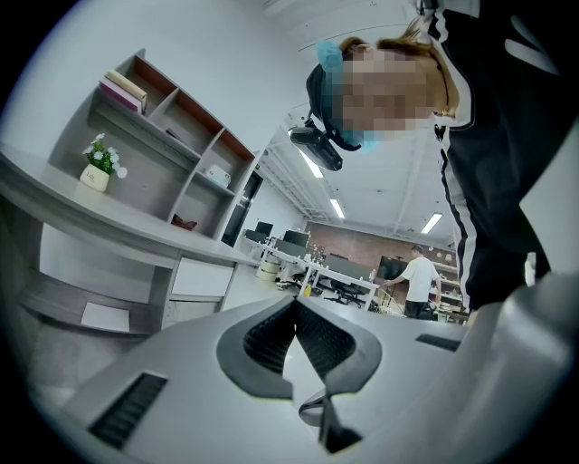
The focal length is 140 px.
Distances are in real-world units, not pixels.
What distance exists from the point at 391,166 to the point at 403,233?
2925 millimetres

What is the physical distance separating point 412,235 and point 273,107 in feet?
16.988

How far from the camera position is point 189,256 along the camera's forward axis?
34.9 centimetres

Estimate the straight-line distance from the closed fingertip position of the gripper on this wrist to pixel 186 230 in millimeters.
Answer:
668

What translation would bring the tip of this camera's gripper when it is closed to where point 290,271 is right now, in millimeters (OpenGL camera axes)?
(-33, -879, -2931)

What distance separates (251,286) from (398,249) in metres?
4.535

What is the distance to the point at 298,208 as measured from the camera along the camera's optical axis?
17.283 feet

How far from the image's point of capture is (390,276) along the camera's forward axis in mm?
3564

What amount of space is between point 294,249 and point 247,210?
1995 mm

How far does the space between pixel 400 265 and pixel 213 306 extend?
4.836 meters

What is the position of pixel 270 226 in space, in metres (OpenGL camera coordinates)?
(-0.535, 0.116, -3.448)

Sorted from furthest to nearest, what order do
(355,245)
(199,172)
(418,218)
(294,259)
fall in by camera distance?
(355,245), (418,218), (294,259), (199,172)

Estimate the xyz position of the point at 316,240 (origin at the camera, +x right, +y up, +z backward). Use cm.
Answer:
(94.0, -38.7, -523.1)

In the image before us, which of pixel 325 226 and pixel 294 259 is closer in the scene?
pixel 294 259

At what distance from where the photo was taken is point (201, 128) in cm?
56.1

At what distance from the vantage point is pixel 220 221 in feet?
2.380

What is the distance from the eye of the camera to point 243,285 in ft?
7.454

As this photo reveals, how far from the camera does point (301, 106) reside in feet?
5.483

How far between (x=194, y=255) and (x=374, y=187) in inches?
136.51

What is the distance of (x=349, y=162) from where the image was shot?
8.060ft

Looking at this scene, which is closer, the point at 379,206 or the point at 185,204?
the point at 185,204

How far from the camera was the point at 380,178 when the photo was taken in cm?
249.8

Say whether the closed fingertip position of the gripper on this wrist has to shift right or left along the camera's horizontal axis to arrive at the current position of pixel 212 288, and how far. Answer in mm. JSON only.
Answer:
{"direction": "left", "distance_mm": 293}

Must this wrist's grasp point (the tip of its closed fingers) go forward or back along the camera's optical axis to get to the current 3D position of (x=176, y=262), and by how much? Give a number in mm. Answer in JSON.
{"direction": "forward", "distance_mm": 209}

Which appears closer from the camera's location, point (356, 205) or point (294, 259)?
point (294, 259)

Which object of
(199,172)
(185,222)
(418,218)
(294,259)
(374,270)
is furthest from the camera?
(418,218)

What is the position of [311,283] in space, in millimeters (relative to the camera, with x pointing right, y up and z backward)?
(578, -1545, -3838)
